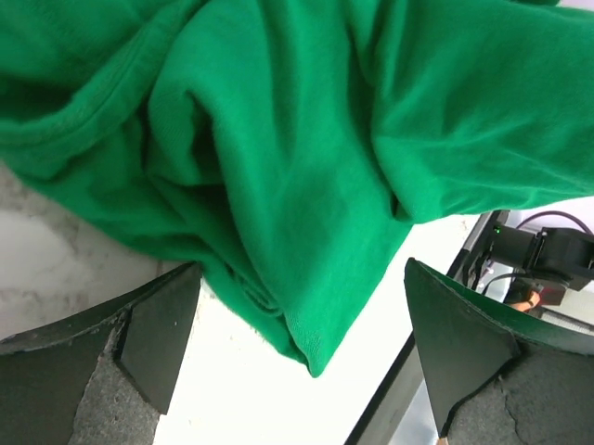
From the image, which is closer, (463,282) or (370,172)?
(370,172)

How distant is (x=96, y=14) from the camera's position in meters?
0.091

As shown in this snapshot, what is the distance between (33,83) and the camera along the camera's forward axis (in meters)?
0.091

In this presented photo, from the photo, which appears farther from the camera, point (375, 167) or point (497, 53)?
point (375, 167)

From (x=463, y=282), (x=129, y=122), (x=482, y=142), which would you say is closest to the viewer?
(x=129, y=122)

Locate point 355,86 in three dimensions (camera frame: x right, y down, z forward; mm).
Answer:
(22, -57, 150)

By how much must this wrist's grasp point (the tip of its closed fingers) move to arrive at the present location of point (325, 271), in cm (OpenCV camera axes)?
(1.2, 0.3, 1.6)

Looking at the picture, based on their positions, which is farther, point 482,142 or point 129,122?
point 482,142

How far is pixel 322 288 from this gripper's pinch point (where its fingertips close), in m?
0.026

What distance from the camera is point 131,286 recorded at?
13.3 centimetres

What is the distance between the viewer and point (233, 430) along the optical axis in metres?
0.210

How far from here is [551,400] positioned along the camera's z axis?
0.202 feet

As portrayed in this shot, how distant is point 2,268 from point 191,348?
0.280 ft

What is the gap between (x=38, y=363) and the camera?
0.061 meters

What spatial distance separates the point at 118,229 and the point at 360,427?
0.381 m

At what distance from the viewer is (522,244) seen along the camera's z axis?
555 mm

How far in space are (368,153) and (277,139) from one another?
0.218 ft

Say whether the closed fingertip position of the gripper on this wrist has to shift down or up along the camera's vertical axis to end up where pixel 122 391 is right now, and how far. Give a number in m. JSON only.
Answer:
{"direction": "down", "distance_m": 0.023}

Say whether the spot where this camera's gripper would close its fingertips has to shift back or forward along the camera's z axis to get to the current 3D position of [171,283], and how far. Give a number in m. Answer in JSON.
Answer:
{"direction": "back", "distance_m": 0.028}

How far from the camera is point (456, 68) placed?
0.427ft

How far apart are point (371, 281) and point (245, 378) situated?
99mm

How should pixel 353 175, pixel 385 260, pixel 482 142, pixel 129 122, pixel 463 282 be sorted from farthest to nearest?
pixel 463 282
pixel 385 260
pixel 353 175
pixel 482 142
pixel 129 122

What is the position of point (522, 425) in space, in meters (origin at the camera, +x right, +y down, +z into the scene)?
(0.044, 0.040, 0.071)

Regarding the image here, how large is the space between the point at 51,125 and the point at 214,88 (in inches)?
1.57

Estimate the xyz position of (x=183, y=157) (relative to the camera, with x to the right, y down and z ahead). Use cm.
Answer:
(-3.5, -2.0, 10.7)

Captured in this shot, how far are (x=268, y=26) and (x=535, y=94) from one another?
0.298ft

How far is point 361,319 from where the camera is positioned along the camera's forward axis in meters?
0.306
